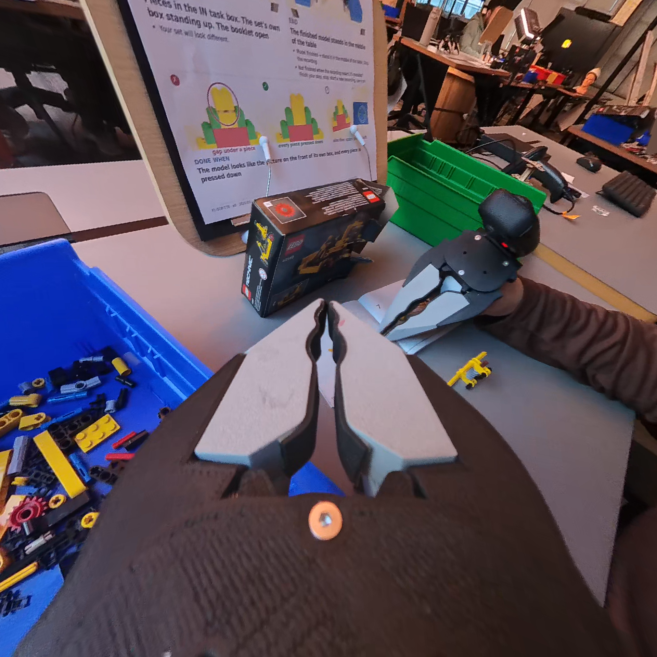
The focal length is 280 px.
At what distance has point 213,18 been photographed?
0.218 metres

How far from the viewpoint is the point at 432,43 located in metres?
2.877

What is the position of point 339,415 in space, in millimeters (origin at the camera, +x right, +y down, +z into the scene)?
(3, 24, 75)

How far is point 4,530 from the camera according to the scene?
0.162m

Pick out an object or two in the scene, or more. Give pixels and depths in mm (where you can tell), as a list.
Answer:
- instruction board [248,89]: 252 mm
- green bin [444,184]
- black Lego set box [309,242]: 253 mm

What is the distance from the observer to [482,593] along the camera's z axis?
4.2cm

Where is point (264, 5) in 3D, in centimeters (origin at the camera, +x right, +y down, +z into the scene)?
(-5.6, -28.3, 24.1)

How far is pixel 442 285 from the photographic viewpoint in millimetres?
319

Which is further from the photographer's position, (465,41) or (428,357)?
(465,41)

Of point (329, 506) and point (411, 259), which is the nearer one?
point (329, 506)

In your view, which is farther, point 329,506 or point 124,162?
point 124,162

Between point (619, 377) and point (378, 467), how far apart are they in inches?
17.14

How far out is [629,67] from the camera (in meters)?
4.603

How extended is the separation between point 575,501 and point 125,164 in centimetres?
72.2

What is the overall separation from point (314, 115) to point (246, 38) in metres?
0.091

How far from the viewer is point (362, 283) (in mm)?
394

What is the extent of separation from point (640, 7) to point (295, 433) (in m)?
8.150

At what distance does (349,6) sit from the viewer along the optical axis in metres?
0.302
